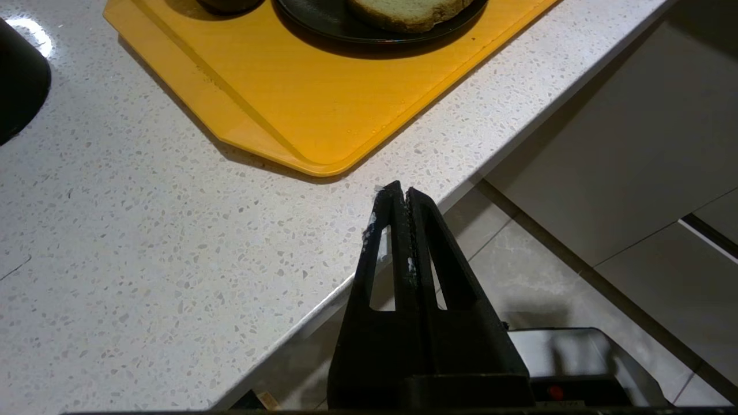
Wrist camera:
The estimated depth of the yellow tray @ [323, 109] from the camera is 0.285 meters.
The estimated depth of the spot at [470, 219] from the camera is 1.163 meters.
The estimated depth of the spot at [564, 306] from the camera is 1.045 meters.
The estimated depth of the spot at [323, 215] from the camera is 0.250 meters.
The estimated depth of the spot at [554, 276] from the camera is 1.081 meters.
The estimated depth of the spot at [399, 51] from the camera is 0.309 meters.
